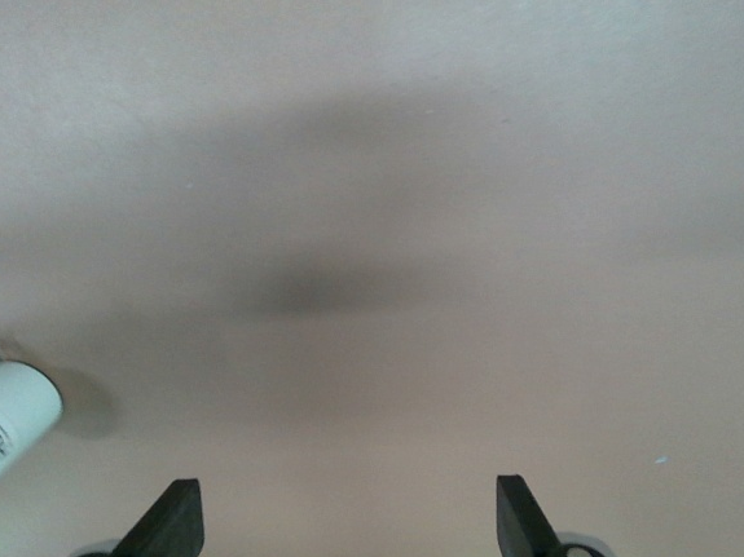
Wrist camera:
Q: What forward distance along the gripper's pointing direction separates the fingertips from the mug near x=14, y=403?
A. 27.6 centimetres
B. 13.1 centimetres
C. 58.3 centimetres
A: A. 27.6 centimetres
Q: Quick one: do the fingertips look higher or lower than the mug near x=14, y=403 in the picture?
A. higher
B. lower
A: B. lower
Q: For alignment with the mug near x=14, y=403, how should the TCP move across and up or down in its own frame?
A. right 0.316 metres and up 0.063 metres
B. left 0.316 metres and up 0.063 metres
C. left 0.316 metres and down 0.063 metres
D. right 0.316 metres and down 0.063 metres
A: C. left 0.316 metres and down 0.063 metres
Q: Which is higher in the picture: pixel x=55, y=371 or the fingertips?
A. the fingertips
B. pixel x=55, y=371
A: B. pixel x=55, y=371
